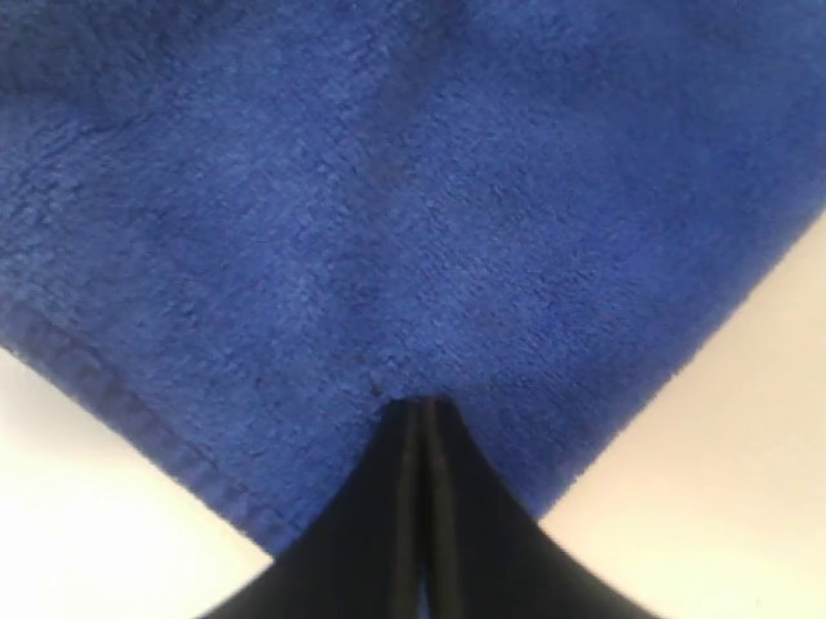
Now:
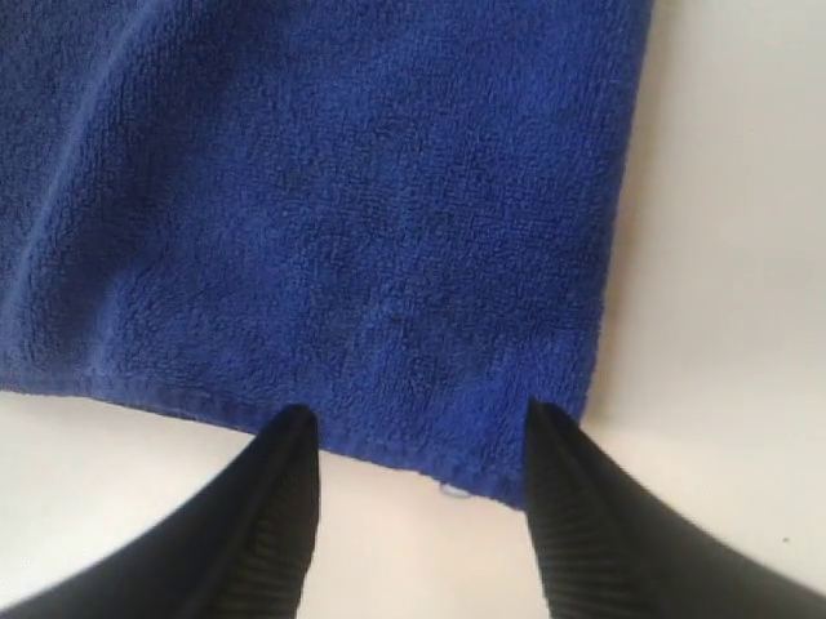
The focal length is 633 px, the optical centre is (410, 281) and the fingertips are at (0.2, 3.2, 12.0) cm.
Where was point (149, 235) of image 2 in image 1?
[129, 85]
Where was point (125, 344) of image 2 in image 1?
[13, 227]
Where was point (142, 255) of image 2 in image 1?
[97, 103]
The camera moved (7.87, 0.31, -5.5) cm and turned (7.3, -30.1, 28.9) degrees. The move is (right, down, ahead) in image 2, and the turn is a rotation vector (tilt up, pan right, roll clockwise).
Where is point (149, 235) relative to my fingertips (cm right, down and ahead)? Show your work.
Same point in image 1: (129, 85)
Lens distortion: small
Corrected for the turn = (129, 85) rotated by (-7.3, 30.1, -28.9) degrees = (435, 247)
Shift in x = 435 - 149 = 286 px
Pixels from centre = 435 - 410 = 25 px
Depth = (focal length * move right - pixels from centre * move ahead) / shift = (633 * 7.87 - 25 * (-5.5)) / 286 = (4981.71 - (-137.5)) / 286 = 5119.21 / 286 = 17.9 cm
Right of the camera = (x - centre x) * depth / focal length = (149 - 410) * 17.9 / 633 = -7.4 cm
Down from the camera = (y - centre y) * depth / focal length = (235 - 281) * 17.9 / 633 = -1.3 cm
From the fingertips = (right, down, depth) - fingertips = (-7.4, -1.3, 17.9) - (0.2, 3.2, 12.0) = (-7.6, -4.5, 5.9) cm
If I closed now, would that point be between the fingertips? no
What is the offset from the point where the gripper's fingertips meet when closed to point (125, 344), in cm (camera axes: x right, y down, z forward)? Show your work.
Same point in image 1: (13, 227)
Lens distortion: small
Corrected for the turn = (13, 227) rotated by (-7.3, 30.1, -28.9) degrees = (413, 403)
Shift in x = 413 - 125 = 288 px
Pixels from centre = 413 - 410 = 3 px
Depth = (focal length * move right - pixels from centre * move ahead) / shift = (633 * 7.87 - 3 * (-5.5)) / 288 = (4981.71 - (-16.5)) / 288 = 4998.21 / 288 = 17.4 cm
Right of the camera = (x - centre x) * depth / focal length = (125 - 410) * 17.4 / 633 = -7.8 cm
Down from the camera = (y - centre y) * depth / focal length = (344 - 281) * 17.4 / 633 = 1.7 cm
From the fingertips = (right, down, depth) - fingertips = (-7.8, 1.7, 17.4) - (0.2, 3.2, 12.0) = (-8.0, -1.5, 5.4) cm
If I closed now, would that point be between the fingertips? no
